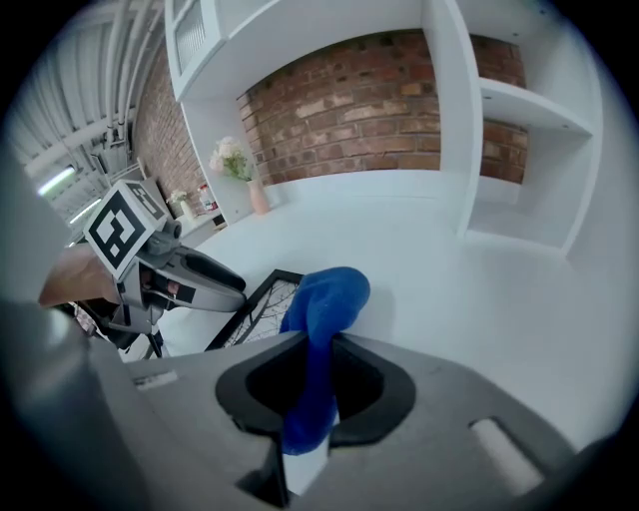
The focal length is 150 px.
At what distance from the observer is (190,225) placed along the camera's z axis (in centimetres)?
97.4

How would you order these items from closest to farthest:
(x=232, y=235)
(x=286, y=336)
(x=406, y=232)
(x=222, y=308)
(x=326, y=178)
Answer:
(x=286, y=336) < (x=222, y=308) < (x=406, y=232) < (x=232, y=235) < (x=326, y=178)

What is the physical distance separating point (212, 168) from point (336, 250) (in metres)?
0.458

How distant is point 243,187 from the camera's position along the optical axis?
55.1 centimetres

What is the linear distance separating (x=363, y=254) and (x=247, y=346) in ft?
0.672

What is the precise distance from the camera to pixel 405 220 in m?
0.299

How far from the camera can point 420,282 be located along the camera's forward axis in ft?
0.553

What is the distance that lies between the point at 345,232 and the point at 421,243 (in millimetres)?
145

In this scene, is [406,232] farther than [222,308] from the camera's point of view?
Yes

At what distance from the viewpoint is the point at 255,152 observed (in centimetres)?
63.2

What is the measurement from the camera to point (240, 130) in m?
0.479

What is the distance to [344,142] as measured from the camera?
0.462 metres

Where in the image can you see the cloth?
(326, 298)

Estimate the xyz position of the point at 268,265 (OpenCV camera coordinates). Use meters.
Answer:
(-0.095, 0.021, 0.262)

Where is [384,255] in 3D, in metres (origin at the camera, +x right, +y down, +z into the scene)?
(0.100, 0.002, 0.222)

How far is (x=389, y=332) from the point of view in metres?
0.132

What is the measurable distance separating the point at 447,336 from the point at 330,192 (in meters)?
0.524

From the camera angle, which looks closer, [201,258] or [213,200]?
[201,258]
